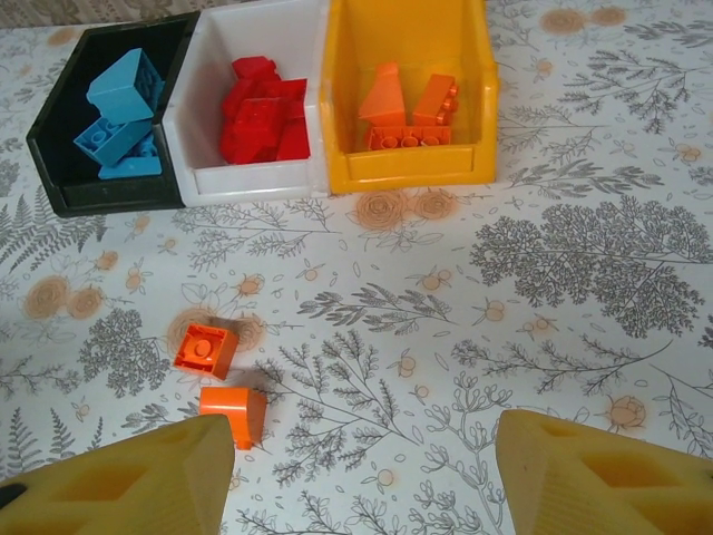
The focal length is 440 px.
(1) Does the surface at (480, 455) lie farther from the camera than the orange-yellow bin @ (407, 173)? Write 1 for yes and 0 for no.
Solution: 0
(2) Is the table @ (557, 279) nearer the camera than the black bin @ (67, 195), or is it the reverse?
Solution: the table
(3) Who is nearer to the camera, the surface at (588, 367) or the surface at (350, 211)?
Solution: the surface at (588, 367)
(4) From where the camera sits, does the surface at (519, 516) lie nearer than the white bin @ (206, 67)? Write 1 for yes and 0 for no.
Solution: 1
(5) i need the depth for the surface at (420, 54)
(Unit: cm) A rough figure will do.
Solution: approx. 40cm
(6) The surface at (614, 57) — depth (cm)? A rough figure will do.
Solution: approx. 38cm
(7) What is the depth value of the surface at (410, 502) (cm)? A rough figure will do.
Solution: approx. 25cm
